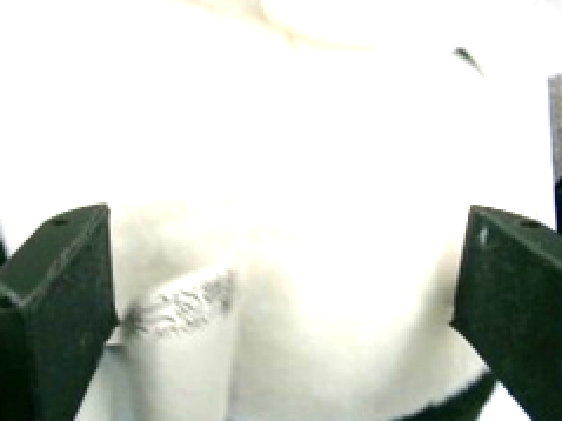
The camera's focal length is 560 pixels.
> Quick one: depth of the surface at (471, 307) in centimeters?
Approximately 9.5 centimeters
